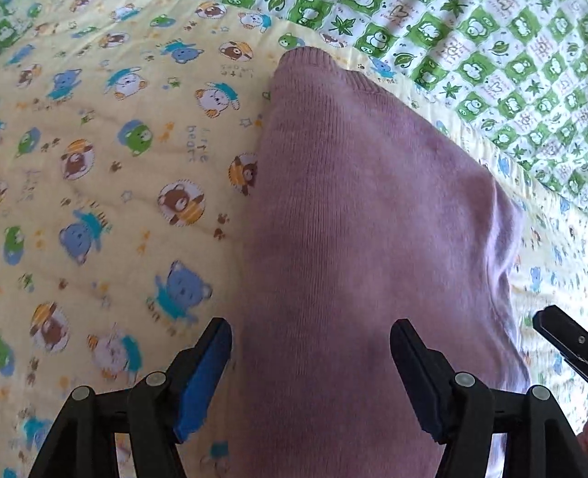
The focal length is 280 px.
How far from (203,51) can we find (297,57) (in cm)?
9.2

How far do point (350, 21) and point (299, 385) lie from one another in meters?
0.332

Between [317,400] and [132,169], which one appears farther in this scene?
[132,169]

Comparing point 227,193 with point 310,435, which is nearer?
point 310,435

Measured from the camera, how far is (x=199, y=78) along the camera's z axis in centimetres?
19.4

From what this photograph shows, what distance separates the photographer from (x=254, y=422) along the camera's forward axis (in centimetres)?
10.2

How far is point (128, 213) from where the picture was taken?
160 millimetres

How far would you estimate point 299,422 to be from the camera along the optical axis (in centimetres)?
10.0

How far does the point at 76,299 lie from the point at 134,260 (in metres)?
0.047

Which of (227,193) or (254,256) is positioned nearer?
(254,256)

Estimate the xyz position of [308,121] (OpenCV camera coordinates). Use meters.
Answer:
(0.008, -0.066, 0.150)

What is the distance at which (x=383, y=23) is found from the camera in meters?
0.231

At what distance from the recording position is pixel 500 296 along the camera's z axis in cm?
19.5

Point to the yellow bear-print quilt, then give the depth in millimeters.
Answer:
[87, 169], 155 millimeters

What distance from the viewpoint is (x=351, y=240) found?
130 mm

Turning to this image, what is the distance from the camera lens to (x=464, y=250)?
184mm

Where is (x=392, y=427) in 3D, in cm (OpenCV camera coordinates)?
(4.6, 9.0, 10.7)
